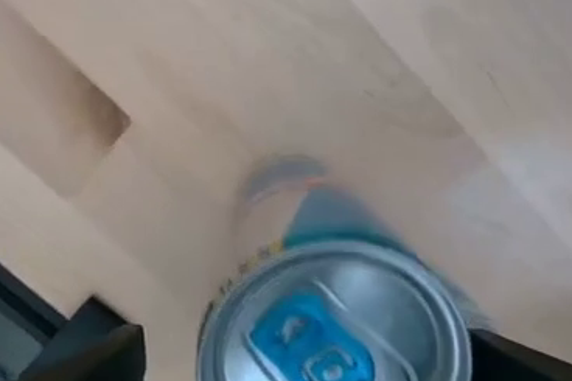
Input: How much space is there between your fingertips and the soda can at (333, 380) in inches?
Output: About 0.7 in.
